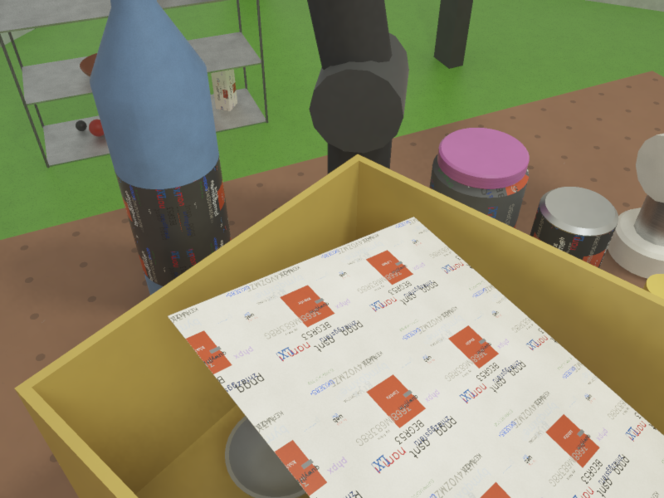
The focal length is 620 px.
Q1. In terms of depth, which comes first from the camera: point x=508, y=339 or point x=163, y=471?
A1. point x=508, y=339

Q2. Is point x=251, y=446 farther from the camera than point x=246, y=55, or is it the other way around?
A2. point x=246, y=55

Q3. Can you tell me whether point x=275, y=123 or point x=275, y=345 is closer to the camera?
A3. point x=275, y=345

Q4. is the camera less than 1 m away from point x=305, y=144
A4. no

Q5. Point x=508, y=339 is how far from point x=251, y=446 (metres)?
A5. 0.222 m

